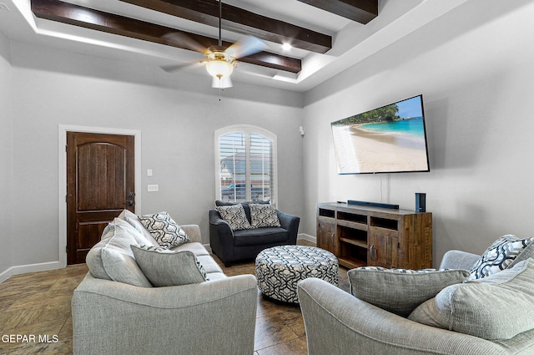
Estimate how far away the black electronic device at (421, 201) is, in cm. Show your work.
Opposite edges: (420, 192), (420, 212)
Real size ≈ 23.4 cm
Apparent size = 212 − 192 = 20 px
Focal length ≈ 260 px
Distance from the camera = focal length × real size ÷ apparent size = 260 × 23.4 ÷ 20 = 304.2 cm
